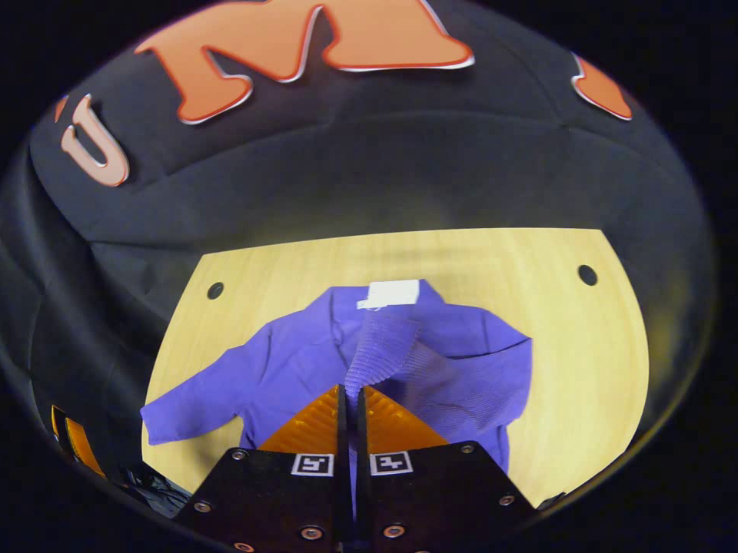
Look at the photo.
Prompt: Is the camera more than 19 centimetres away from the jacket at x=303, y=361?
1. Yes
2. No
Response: 1

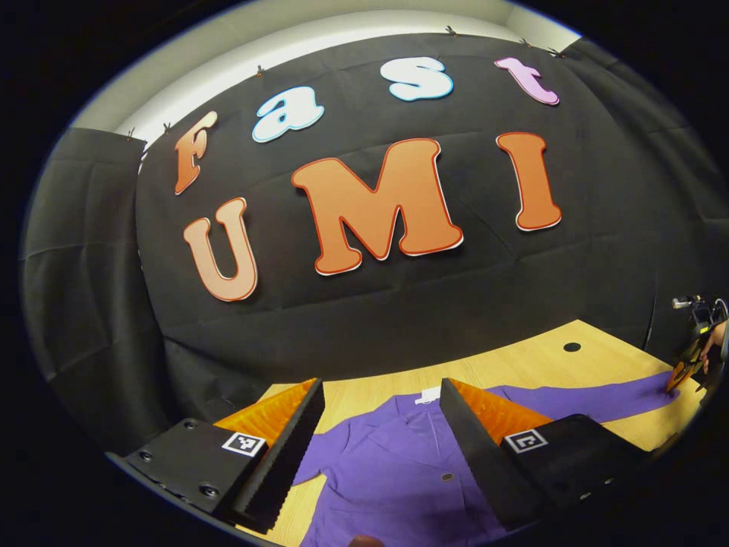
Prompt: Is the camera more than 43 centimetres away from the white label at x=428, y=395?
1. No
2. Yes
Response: 2

